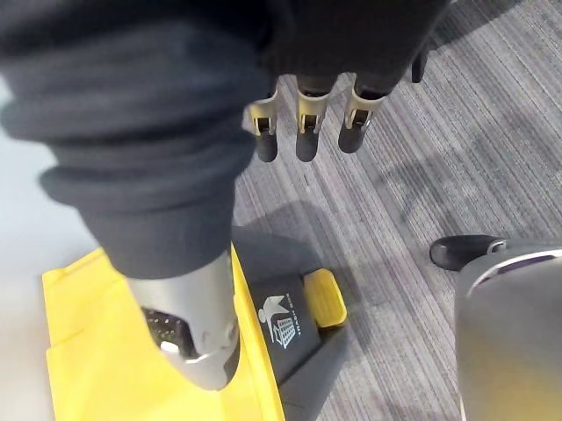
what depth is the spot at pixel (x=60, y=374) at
Somewhere near 30.1 cm.
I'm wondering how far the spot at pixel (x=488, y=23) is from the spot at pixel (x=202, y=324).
Straight line: 79.3 cm.
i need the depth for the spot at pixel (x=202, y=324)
Roughly 7.1 cm from the viewpoint.
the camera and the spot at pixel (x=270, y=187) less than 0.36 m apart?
no
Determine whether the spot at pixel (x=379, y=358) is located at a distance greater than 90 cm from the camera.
no
